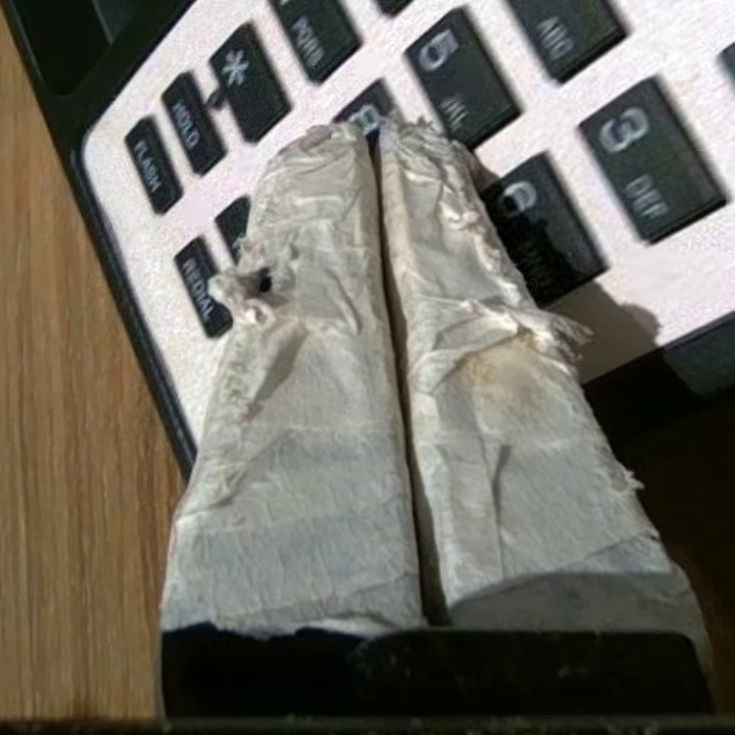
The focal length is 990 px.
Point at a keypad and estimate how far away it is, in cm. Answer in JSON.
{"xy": [449, 60], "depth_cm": 11.9}
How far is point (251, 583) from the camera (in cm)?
7.0
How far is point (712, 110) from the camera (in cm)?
9.9
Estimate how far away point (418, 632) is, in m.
0.065
